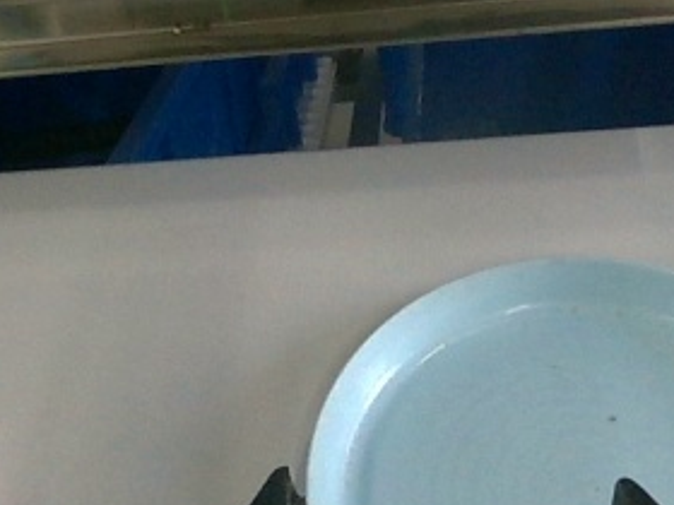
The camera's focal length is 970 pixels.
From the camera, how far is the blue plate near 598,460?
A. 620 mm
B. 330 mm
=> B. 330 mm
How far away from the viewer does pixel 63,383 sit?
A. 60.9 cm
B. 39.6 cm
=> B. 39.6 cm
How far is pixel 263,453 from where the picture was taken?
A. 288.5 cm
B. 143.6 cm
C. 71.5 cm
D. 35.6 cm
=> D. 35.6 cm
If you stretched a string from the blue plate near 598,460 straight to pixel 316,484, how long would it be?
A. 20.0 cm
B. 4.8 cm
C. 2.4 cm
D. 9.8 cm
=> D. 9.8 cm
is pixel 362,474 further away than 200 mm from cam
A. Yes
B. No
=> A. Yes
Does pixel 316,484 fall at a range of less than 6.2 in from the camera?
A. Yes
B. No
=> B. No
